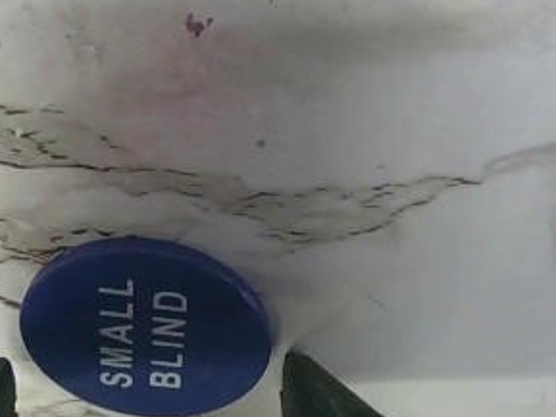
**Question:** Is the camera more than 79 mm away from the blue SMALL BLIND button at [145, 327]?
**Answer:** yep

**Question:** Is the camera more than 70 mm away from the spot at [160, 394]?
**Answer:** yep

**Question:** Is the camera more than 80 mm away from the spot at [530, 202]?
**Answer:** yep

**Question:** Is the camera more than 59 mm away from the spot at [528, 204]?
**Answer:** yep

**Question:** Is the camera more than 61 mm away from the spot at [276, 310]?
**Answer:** yep

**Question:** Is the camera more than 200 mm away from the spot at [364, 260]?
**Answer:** nope

